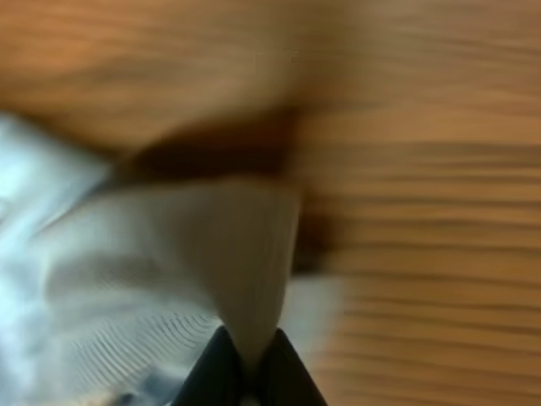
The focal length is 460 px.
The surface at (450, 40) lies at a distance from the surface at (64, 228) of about 134 millimetres.
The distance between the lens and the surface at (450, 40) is 132 millimetres.
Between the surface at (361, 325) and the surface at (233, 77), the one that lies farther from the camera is the surface at (361, 325).
